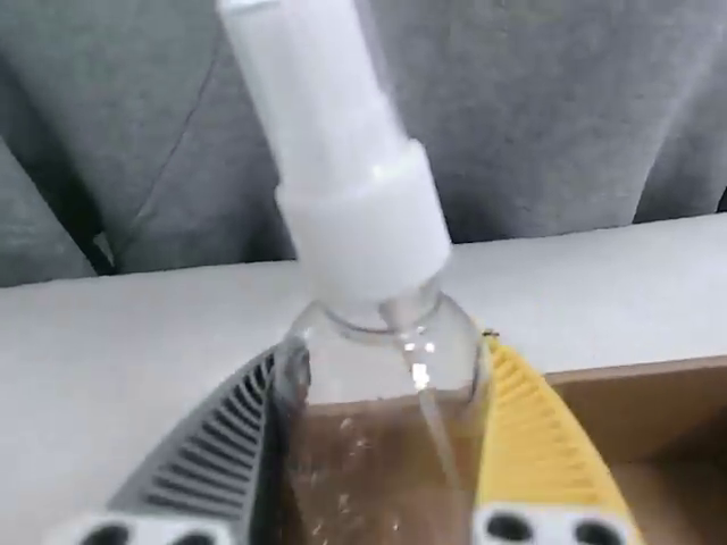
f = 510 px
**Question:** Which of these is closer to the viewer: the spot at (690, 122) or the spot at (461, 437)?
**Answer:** The spot at (461, 437)

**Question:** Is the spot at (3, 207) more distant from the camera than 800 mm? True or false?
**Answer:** False

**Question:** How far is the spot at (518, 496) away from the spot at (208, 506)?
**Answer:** 50 mm

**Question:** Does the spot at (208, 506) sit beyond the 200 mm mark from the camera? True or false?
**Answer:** False

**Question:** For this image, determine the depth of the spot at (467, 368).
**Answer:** 99 mm

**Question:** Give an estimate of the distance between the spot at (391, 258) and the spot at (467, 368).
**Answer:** 28 mm

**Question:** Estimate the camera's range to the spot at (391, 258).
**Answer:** 87 mm

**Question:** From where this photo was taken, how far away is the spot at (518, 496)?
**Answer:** 80 mm

